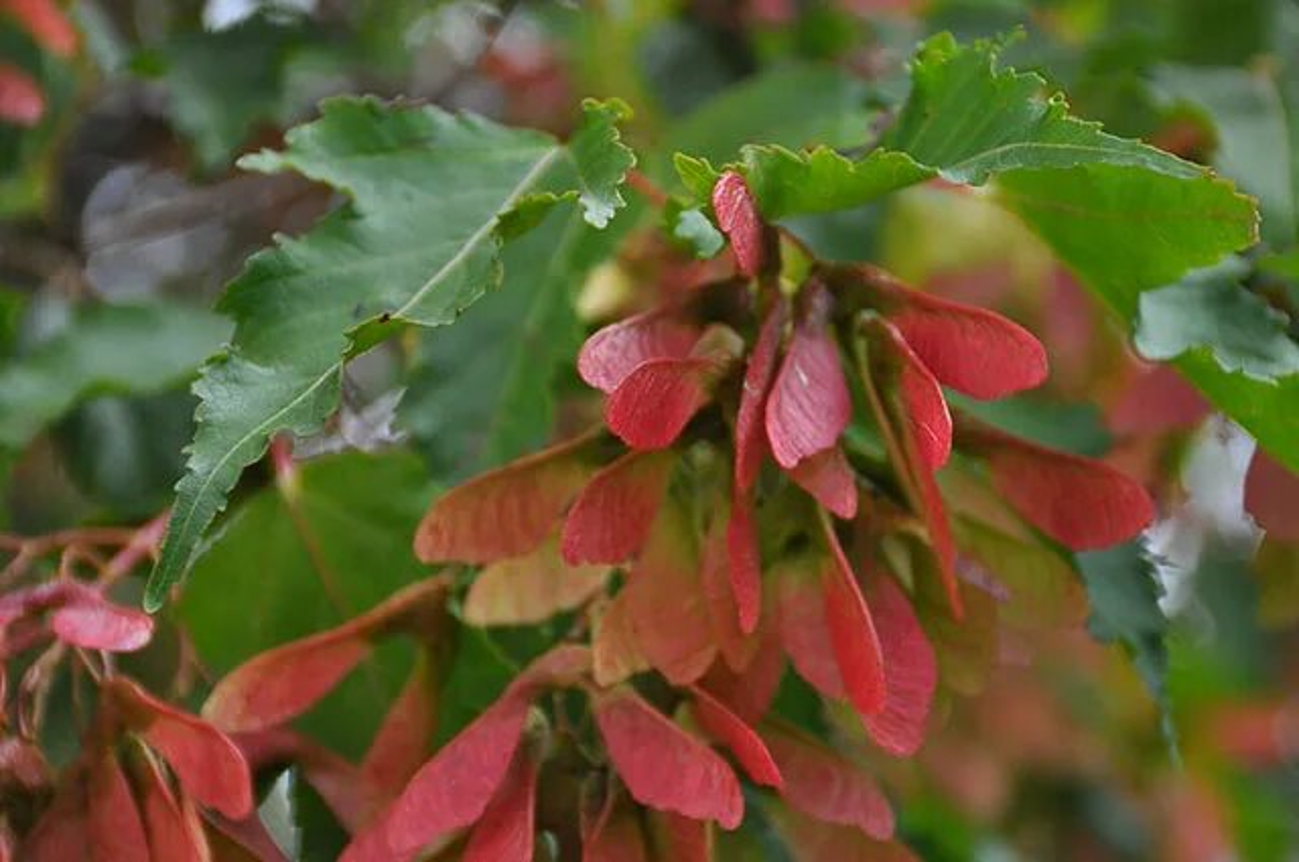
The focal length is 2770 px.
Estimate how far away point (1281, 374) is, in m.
0.230
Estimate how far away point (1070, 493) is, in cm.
23.3
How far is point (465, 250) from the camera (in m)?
0.233
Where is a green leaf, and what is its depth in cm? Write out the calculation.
Pixel: (370, 272)
Edges: (147, 605), (589, 106)
Span in pixels = sqrt((589 - 147)**2 + (605 - 106)**2) = 667 px
True span ~ 5.6 cm
Depth = focal length * true span / span in pixels = 2770 * 5.6 / 667 = 23.3 cm
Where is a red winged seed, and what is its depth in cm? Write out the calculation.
Pixel: (914, 463)
Edges: (867, 321), (961, 617)
Span in pixels = sqrt((961 - 867)**2 + (617 - 321)**2) = 311 px
True span ~ 2.4 cm
Depth = focal length * true span / span in pixels = 2770 * 2.4 / 311 = 21.4 cm
